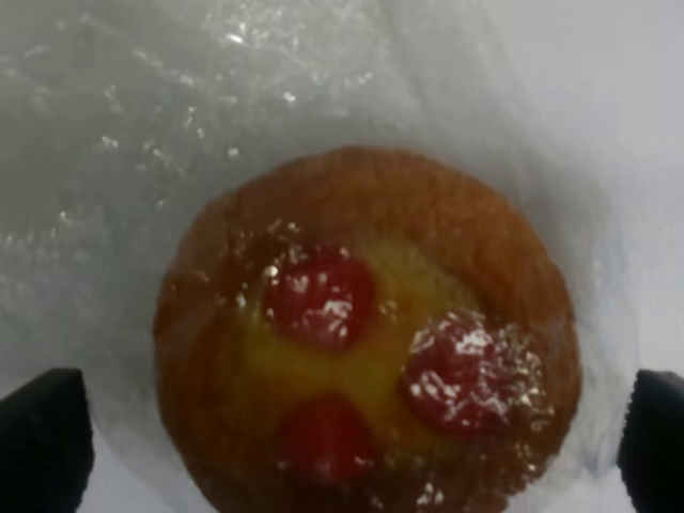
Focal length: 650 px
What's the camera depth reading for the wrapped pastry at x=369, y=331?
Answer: 10.7 centimeters
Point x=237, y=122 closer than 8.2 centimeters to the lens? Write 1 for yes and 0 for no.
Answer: 0
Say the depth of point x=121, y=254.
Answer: 13.6 centimeters
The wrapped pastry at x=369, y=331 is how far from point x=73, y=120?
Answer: 7.4 centimeters
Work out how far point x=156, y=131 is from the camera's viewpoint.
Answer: 13.2 centimeters
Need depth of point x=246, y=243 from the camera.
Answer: 10.6 centimeters
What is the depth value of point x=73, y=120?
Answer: 13.1 centimeters
